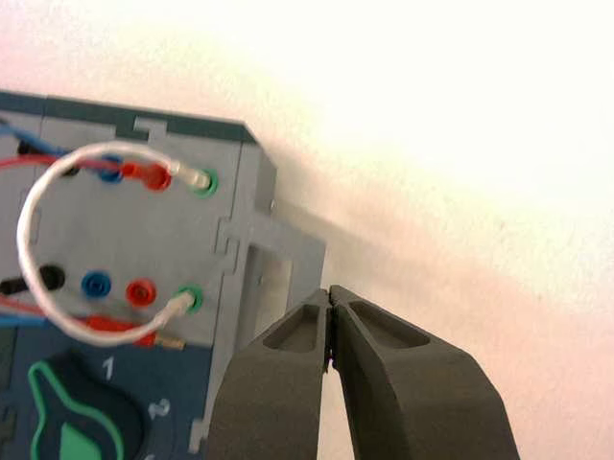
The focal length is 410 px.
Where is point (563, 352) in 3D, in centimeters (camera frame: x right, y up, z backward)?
(17.6, -8.4, -27.9)

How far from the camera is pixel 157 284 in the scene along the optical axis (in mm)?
196

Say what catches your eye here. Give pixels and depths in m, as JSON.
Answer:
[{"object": "white table", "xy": [526, 144], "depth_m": 0.277}]

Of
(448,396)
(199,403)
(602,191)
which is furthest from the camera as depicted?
(602,191)

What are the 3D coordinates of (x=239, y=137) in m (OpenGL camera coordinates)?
(-0.033, 0.045, -0.197)

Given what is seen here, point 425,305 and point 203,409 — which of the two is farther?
point 425,305

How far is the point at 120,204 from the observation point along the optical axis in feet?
0.645

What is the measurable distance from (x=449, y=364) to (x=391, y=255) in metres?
0.202

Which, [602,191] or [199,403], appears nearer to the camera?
[199,403]

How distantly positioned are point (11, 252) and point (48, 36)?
174mm

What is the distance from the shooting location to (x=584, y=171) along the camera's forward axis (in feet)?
0.907

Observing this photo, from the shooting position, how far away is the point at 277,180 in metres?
0.282

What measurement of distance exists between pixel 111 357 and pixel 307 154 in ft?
0.561

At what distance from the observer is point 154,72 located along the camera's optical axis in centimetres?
28.2

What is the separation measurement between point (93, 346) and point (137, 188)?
8.1 centimetres

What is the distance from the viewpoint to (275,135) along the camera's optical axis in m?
0.281

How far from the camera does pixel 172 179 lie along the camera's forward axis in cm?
19.7

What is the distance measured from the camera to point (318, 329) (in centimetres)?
10.0
